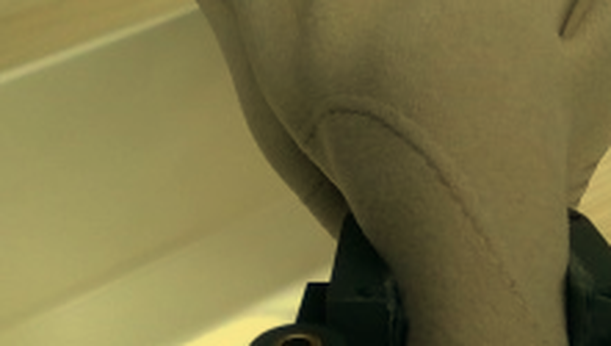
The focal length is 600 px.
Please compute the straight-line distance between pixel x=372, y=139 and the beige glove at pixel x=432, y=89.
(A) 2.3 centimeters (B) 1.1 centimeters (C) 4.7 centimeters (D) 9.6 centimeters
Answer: (B) 1.1 centimeters
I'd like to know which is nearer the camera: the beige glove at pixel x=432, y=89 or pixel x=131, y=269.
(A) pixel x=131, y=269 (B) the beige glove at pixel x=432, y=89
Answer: (B) the beige glove at pixel x=432, y=89
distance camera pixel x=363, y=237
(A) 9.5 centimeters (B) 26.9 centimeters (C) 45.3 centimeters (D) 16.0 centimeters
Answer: (A) 9.5 centimeters
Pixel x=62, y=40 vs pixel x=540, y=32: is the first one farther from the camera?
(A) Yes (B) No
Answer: (A) Yes
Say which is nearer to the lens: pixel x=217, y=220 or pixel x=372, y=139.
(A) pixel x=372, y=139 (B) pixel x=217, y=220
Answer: (A) pixel x=372, y=139
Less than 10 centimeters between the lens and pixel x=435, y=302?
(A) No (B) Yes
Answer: (B) Yes
